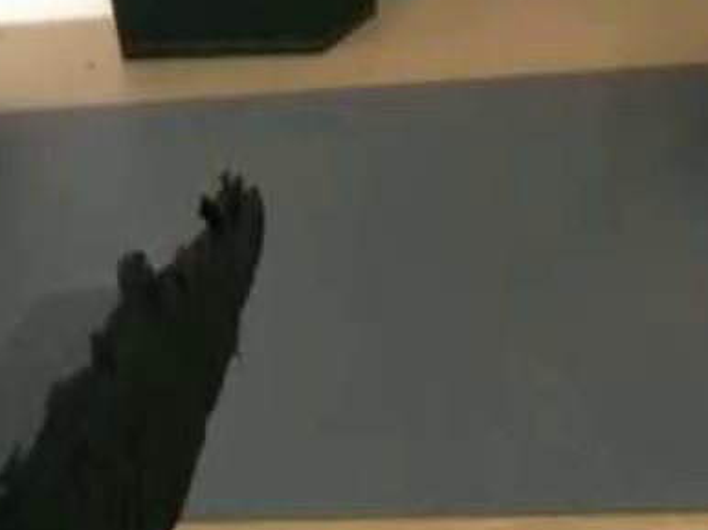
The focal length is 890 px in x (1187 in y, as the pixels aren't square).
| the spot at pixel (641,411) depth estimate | 0.332 meters |
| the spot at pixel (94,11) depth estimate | 1.051 meters |
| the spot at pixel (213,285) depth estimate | 0.116 meters |
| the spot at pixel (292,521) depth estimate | 0.332 meters |
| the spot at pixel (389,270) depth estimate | 0.456 meters |
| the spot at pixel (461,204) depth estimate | 0.498 meters |
